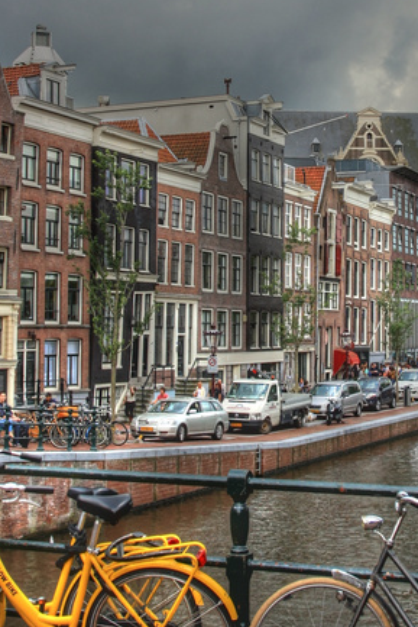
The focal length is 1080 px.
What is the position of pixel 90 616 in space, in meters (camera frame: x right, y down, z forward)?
(-0.61, 1.57, 5.87)

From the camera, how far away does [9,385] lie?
122 ft

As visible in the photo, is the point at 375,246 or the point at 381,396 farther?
the point at 375,246

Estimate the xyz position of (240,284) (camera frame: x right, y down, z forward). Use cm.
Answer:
(156, -142, 5228)

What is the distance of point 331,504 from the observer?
24.4 meters

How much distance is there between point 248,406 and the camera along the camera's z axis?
34.4 metres

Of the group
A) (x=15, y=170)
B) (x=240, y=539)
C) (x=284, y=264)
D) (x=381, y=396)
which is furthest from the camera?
(x=284, y=264)

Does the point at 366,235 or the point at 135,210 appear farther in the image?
the point at 366,235

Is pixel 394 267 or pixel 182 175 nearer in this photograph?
pixel 182 175

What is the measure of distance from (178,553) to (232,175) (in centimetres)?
4585

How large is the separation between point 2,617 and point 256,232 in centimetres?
4751

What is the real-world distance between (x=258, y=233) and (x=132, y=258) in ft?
38.8

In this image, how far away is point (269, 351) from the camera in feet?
178

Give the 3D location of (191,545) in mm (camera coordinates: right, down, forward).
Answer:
(-87, 1253, 6034)

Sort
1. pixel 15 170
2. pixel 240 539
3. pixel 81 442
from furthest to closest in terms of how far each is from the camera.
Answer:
pixel 15 170 → pixel 81 442 → pixel 240 539

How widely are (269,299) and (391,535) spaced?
160 feet

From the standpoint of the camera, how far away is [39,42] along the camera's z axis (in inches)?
1789

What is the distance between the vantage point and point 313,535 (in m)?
20.6

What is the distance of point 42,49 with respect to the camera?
45205 mm

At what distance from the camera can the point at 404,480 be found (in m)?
29.9

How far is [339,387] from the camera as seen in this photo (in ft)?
132

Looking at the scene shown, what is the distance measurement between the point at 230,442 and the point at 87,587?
78.8ft

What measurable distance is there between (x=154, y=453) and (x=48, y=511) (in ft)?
15.6
